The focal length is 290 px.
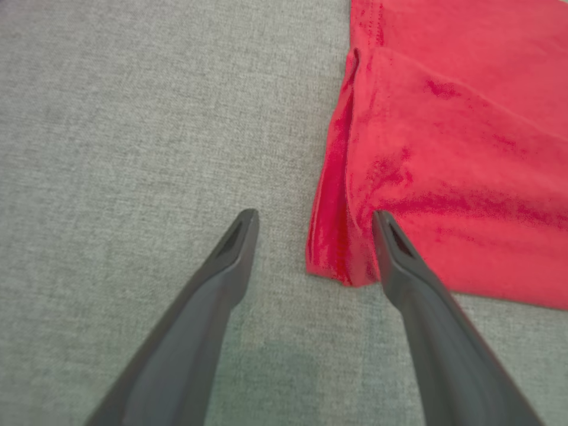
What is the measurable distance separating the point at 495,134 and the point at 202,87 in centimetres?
14.2

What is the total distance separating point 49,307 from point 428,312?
4.67 inches

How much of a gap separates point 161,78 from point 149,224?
6.7 cm

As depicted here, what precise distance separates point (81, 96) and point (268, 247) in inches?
4.01

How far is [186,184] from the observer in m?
0.116

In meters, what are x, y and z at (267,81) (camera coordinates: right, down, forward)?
(-0.008, -0.062, 0.134)

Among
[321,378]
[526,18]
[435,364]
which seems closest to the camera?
[435,364]

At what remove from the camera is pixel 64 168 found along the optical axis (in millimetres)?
114

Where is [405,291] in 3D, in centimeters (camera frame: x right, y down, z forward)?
(3.3, 2.1, 7.6)

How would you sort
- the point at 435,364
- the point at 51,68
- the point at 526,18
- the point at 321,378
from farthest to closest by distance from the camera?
1. the point at 526,18
2. the point at 51,68
3. the point at 321,378
4. the point at 435,364

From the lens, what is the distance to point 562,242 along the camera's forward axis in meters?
0.123

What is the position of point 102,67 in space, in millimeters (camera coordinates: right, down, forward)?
(-80, -64, 130)

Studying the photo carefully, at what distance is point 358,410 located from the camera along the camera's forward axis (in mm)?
101

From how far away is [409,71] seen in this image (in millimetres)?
131

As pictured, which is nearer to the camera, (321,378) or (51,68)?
(321,378)

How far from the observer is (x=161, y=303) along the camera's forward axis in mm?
104

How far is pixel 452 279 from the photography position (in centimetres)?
11.6

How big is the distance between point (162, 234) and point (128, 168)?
0.030 meters

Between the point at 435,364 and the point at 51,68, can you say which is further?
the point at 51,68

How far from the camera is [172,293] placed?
0.344 ft

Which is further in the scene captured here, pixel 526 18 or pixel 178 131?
pixel 526 18

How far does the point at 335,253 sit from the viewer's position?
0.366ft

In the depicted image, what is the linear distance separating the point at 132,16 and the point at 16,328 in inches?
5.60
